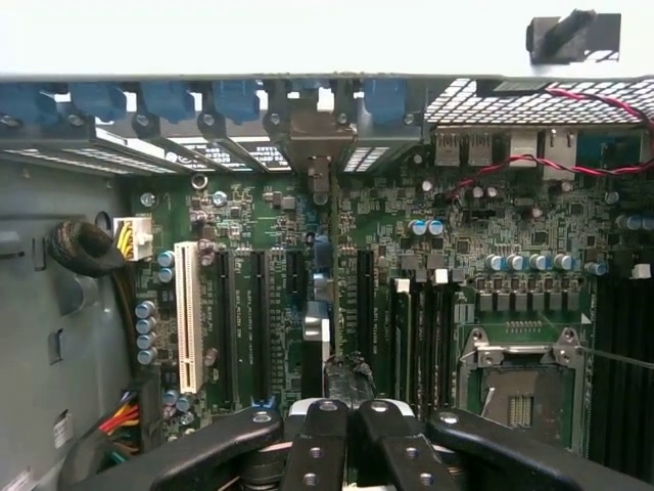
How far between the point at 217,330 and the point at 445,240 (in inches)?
5.69

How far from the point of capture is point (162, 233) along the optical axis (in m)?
0.23

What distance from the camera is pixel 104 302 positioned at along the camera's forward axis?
22.0 centimetres

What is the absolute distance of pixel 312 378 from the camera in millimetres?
169

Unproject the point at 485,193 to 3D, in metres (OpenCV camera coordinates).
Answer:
(0.091, -0.032, 0.229)

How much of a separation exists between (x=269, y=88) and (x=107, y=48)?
0.153ft

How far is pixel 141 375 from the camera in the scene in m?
0.24

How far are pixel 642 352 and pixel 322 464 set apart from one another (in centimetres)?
25.1

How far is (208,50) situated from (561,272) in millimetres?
232

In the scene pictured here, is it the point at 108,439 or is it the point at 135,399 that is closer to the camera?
the point at 108,439

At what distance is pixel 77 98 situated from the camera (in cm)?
11.1

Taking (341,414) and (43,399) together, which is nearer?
(341,414)

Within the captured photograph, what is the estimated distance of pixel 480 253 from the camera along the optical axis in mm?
236

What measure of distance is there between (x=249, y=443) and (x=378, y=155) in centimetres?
11.3

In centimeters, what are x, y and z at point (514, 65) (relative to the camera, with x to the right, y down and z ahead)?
(3.9, -3.8, 8.3)

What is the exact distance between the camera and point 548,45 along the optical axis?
0.269 ft

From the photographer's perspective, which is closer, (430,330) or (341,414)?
(341,414)

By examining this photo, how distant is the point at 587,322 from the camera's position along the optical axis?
240 millimetres

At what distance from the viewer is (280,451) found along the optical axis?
0.09 m

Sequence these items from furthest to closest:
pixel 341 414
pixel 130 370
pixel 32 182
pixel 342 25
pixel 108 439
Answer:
1. pixel 130 370
2. pixel 108 439
3. pixel 32 182
4. pixel 341 414
5. pixel 342 25

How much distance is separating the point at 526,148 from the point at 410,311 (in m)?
0.10

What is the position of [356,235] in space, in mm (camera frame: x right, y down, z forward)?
(17, -8, 235)

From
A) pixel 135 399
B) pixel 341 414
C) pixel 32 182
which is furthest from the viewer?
pixel 135 399
